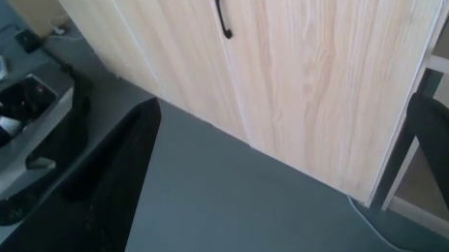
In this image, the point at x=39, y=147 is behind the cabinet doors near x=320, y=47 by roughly 52 centimeters.
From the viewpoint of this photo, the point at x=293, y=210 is 105 centimeters away.
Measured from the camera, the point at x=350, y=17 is 49 centimeters away.
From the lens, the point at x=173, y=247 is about 105 centimeters away.
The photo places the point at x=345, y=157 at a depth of 80 centimeters.
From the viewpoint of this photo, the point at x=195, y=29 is 78 centimeters away.
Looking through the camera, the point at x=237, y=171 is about 118 centimeters away.
